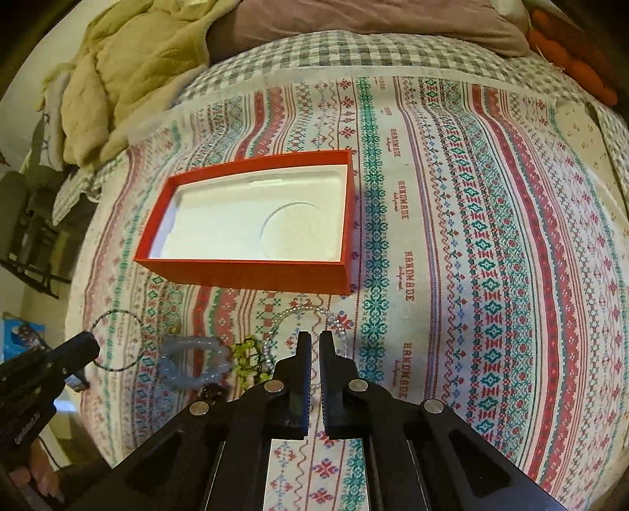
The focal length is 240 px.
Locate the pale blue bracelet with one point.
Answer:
(193,364)

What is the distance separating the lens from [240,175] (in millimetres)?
188

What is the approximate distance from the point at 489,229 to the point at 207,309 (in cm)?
25.5

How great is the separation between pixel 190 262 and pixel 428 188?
0.663 feet

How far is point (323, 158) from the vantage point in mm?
166

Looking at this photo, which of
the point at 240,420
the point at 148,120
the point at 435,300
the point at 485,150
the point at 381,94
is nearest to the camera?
the point at 240,420

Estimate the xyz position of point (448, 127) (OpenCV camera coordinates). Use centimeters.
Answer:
(14.6, -16.4, 19.9)

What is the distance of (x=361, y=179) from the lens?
0.689 ft

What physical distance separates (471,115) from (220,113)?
353 mm

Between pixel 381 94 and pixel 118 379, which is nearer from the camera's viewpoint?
pixel 118 379

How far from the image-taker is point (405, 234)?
18.4 centimetres

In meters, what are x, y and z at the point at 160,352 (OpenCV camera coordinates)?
(-0.152, 0.074, 0.195)

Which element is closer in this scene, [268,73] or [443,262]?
[443,262]

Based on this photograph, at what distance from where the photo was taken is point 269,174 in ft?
0.595

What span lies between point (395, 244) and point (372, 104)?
21.2cm

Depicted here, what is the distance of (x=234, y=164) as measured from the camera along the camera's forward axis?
18.0 centimetres

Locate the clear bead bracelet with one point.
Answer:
[311,311]

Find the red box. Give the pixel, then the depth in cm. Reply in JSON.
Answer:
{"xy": [244, 273], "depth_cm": 16.0}

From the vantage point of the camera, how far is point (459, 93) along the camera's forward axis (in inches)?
8.27

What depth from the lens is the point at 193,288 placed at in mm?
208
